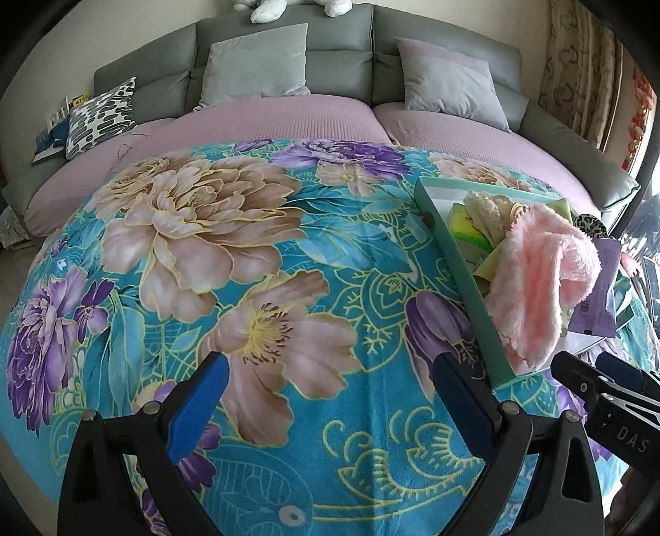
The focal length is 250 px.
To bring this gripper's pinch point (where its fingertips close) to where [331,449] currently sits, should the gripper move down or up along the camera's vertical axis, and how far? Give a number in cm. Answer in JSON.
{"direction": "down", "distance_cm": 6.1}

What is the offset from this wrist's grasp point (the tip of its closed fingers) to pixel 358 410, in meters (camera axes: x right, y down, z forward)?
(0.018, 0.042, 0.010)

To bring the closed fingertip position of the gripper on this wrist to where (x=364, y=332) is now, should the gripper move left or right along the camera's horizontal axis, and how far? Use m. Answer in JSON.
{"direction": "right", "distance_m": 0.025}

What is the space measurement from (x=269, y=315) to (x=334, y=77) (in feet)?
3.15

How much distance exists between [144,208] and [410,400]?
1.184ft

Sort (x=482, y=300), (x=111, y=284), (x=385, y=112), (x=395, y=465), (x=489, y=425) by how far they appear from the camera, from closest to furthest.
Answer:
1. (x=489, y=425)
2. (x=395, y=465)
3. (x=482, y=300)
4. (x=111, y=284)
5. (x=385, y=112)

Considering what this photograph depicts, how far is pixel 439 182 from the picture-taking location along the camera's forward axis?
0.860 feet

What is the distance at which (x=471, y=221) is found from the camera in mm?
218

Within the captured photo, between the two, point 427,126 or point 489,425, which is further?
point 427,126

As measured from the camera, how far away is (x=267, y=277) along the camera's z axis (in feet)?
0.66

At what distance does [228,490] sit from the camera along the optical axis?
0.335 feet

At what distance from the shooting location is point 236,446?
121mm

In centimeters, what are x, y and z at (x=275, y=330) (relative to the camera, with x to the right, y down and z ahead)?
(-3.8, 3.3, 17.4)

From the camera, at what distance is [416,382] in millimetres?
153

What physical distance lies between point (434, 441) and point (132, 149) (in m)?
0.87

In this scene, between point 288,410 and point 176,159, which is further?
point 176,159

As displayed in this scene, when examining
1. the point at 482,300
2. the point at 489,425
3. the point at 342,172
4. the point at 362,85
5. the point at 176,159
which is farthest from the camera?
the point at 362,85

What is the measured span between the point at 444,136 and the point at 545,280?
518mm

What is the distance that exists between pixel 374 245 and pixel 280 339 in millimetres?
118

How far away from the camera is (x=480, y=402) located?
6.8 cm

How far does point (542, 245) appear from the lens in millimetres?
132

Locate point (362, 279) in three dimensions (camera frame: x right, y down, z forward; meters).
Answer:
(0.027, -0.004, 0.204)

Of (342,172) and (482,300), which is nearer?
(482,300)

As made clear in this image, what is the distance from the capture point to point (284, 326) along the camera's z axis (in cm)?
17.6

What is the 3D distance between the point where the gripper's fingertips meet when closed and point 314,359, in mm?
35

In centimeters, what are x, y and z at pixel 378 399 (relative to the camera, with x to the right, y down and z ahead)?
(3.1, 7.2, 14.5)

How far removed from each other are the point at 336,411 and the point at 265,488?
0.07m
